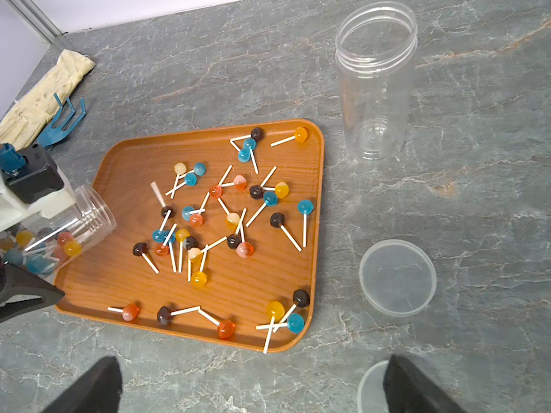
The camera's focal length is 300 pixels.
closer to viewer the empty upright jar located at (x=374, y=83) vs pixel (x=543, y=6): The empty upright jar located at (x=374, y=83)
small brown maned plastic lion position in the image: Not found
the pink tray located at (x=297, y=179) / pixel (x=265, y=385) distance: Not in the image
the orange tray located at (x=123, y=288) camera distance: 311 mm
